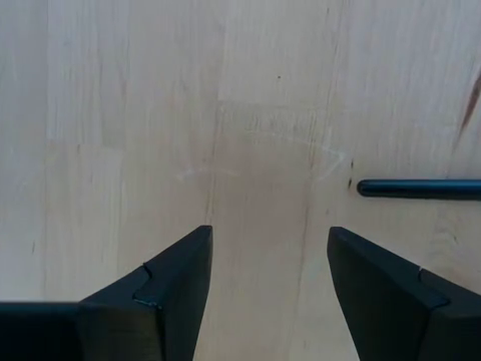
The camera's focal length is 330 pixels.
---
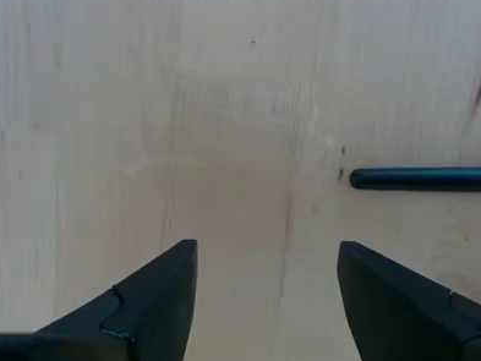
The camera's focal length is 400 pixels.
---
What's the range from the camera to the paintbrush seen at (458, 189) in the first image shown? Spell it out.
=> Five inches
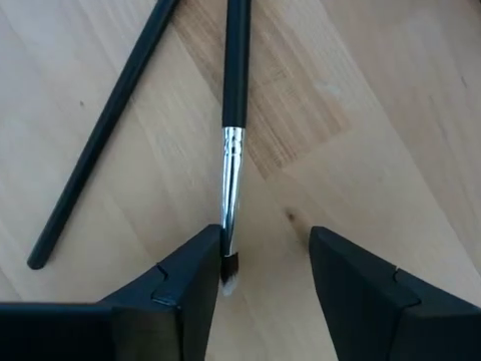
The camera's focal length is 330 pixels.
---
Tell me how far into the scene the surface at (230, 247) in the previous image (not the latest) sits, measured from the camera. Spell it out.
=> Six inches
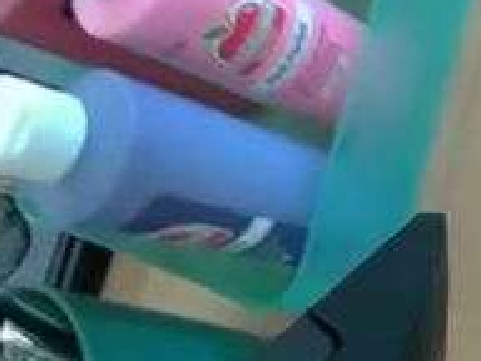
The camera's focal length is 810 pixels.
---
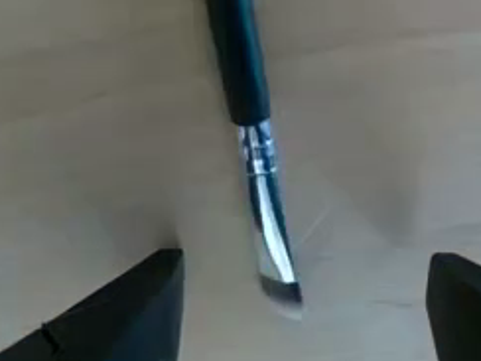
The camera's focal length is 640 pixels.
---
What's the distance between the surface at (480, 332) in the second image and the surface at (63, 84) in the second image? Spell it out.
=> Six inches
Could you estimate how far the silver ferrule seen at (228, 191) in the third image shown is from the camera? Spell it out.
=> Four inches
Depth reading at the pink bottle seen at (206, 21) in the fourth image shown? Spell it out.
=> Eleven inches
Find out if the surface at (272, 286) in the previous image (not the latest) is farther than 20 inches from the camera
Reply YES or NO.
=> NO
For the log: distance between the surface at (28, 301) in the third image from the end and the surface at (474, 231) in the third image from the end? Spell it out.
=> Six inches
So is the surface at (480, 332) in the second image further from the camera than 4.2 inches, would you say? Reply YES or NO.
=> NO
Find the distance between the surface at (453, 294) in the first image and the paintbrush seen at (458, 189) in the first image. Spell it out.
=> Three inches
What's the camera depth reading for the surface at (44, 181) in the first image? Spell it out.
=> Seven inches
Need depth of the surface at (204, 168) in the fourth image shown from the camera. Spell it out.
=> Eleven inches
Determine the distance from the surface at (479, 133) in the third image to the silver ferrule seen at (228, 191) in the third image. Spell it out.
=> Three inches
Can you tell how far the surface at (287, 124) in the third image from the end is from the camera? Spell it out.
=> Four inches
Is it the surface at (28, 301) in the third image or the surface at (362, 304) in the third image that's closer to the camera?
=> The surface at (362, 304) in the third image
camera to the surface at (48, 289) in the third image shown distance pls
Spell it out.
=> Four inches
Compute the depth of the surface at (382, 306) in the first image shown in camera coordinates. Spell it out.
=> Three inches
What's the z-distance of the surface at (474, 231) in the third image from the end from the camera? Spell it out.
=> Four inches
